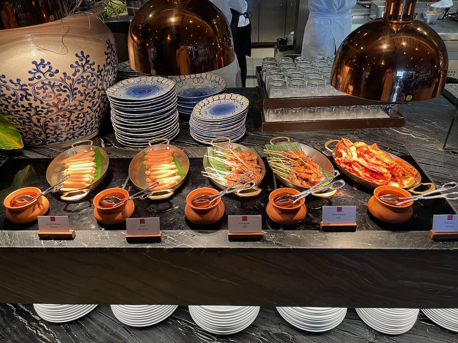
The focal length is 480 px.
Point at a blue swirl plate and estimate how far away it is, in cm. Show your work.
Pixel: (141, 88)
Opposite edges: (107, 91), (174, 86)
Apparent size = √((174 − 107)² + (91 − 86)²) = 67 px
Real size ≈ 22.9 cm
Distance = focal length × real size / apparent size = 480 × 22.9 / 67 = 164.1 cm
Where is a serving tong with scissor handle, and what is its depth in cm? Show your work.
Pixel: (314, 188)
Opposite edges: (274, 202), (343, 180)
Apparent size = √((343 − 274)² + (202 − 180)²) = 72 px
Real size ≈ 19.6 cm
Distance = focal length × real size / apparent size = 480 × 19.6 / 72 = 130.7 cm
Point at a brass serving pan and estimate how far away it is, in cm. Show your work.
Pixel: (372, 184)
Opposite edges: (324, 147), (435, 189)
Apparent size = √((435 − 324)² + (189 − 147)²) = 119 px
Real size ≈ 34.5 cm
Distance = focal length × real size / apparent size = 480 × 34.5 / 119 = 139.2 cm
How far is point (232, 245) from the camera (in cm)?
124.3
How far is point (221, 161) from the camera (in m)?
1.489
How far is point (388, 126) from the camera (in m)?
1.704
